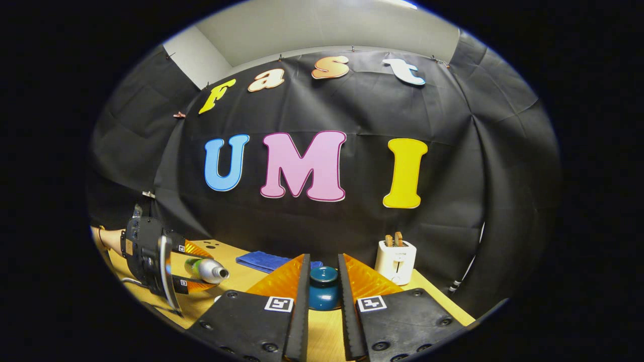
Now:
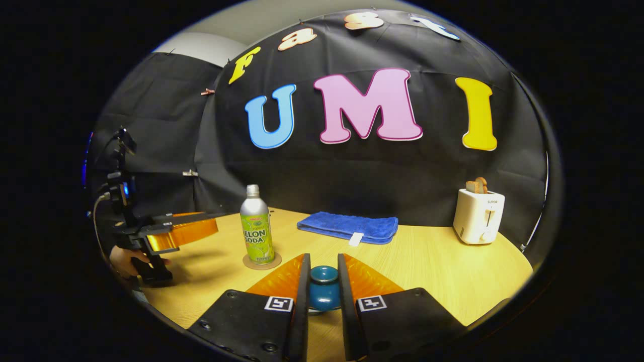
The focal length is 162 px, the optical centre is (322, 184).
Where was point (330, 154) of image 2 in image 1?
[267, 205]
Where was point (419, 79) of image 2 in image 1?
[354, 143]
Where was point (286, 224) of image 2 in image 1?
[227, 257]
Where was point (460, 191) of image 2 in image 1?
[379, 242]
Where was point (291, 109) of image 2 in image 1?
[241, 159]
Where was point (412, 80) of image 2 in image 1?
[346, 144]
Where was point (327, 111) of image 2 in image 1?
[269, 168]
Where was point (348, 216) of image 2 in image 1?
[281, 258]
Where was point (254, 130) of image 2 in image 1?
[209, 171]
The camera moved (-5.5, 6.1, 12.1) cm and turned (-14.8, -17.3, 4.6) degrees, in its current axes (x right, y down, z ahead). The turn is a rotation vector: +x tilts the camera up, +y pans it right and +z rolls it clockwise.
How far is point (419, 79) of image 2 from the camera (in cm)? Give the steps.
Same point in image 1: (354, 143)
Lens distortion: too large to triangulate
Depth ≈ 34.5 cm
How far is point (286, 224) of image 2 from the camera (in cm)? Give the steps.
Same point in image 1: (227, 257)
Lens distortion: too large to triangulate
Depth ≈ 60.0 cm
